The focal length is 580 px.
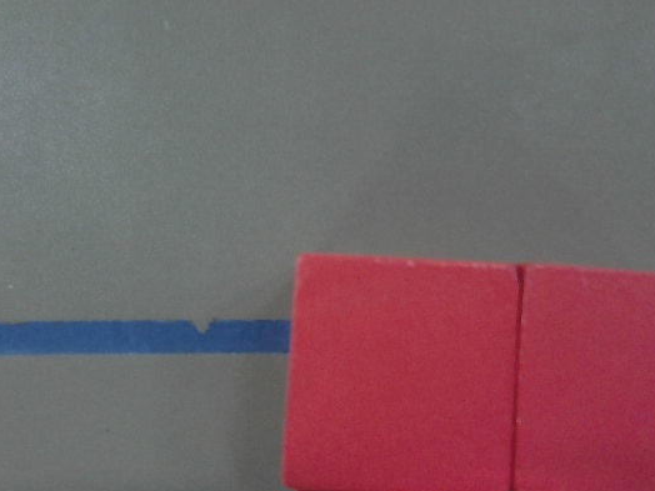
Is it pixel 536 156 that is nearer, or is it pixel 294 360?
pixel 294 360

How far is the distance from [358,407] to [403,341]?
0.018 meters

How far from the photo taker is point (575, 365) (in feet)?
0.409

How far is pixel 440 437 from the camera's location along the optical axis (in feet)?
0.414

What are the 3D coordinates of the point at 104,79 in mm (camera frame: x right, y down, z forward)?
(-68, -51, 182)

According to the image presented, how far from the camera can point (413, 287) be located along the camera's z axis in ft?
0.421

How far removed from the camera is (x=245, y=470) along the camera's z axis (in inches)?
6.89

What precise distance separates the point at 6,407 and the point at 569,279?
164 millimetres

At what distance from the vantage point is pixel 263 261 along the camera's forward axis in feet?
0.582

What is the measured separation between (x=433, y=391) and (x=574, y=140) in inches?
3.79

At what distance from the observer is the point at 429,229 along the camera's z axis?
176mm

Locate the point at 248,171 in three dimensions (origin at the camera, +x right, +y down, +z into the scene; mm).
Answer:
(-24, -23, 179)

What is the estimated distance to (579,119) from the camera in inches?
6.91

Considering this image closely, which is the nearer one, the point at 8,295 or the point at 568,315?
the point at 568,315

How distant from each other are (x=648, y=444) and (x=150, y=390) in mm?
135

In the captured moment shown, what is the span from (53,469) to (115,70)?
12.2 cm

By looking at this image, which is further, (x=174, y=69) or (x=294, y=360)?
(x=174, y=69)

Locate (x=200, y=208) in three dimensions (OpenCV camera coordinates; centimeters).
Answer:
(-3.9, -1.1, 17.9)

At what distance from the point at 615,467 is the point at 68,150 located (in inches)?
6.77

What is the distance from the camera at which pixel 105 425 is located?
6.97 inches

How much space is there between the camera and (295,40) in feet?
0.591
